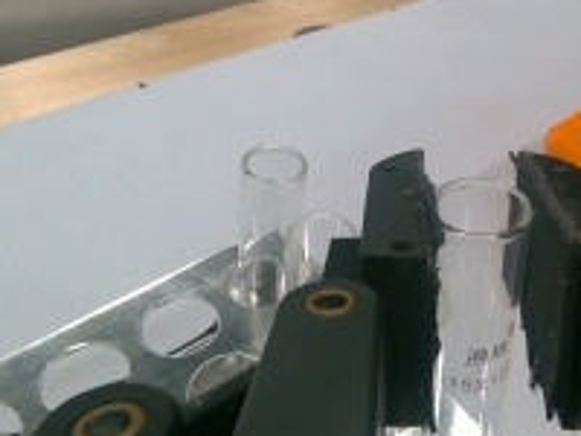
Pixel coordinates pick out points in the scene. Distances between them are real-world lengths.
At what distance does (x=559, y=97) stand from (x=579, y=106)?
14 mm

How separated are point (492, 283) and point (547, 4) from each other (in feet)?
1.539

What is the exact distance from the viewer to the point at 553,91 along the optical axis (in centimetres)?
37.9

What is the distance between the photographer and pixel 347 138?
34.2 cm

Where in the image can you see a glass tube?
[480,286]

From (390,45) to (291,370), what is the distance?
1.279 feet

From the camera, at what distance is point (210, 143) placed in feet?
1.118

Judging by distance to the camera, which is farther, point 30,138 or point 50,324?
point 30,138

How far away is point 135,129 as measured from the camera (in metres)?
0.352

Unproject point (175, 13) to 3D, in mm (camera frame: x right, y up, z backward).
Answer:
(-326, 602, -1910)

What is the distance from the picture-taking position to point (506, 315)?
0.086m

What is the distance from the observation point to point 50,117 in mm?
361

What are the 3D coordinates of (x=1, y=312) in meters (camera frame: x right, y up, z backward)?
(-0.107, -0.035, -0.261)

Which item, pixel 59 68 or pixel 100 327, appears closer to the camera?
pixel 100 327

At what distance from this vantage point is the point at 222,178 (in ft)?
1.045

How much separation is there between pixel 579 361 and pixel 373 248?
0.097 feet

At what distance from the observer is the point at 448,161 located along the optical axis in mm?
325

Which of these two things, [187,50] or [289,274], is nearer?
[289,274]
